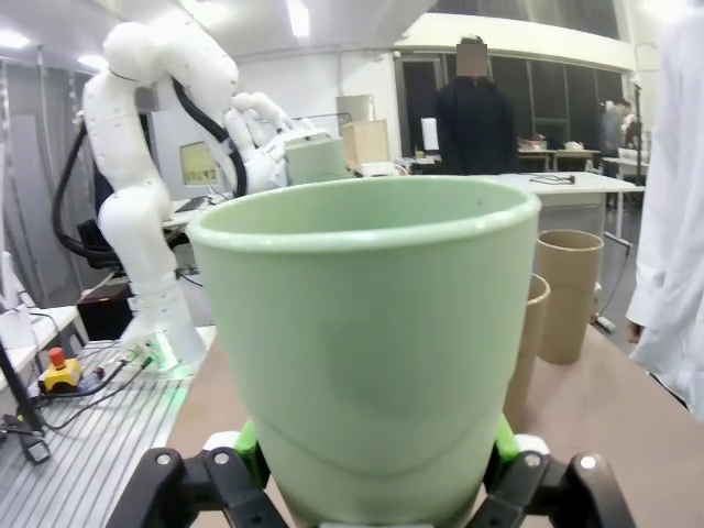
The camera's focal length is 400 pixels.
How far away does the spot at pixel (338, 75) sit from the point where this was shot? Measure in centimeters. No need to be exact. Around 539 cm.
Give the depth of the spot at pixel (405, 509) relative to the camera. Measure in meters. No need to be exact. 0.08 m.
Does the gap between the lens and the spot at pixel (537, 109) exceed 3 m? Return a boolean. true
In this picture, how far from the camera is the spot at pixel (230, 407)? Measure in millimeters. 465 mm.
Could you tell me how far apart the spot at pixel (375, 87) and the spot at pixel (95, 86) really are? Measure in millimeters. Roughly 5580 mm.
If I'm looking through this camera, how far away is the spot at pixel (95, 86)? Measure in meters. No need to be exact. Close to 0.56 m.
